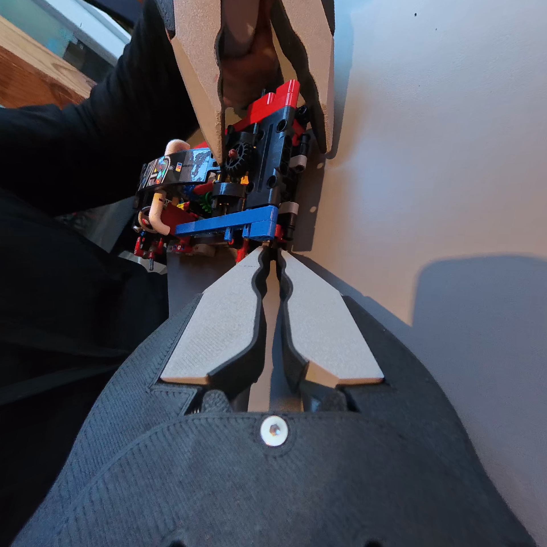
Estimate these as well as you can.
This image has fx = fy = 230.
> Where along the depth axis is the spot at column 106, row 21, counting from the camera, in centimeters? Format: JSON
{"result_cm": 345.7}
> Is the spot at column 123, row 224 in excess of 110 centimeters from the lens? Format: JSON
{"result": false}
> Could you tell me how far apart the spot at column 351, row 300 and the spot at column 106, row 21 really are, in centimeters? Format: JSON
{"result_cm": 568.3}
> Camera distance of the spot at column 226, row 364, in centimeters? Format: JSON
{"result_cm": 6.7}
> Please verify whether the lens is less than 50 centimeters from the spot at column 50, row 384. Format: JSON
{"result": true}
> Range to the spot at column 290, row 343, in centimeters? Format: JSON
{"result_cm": 7.5}
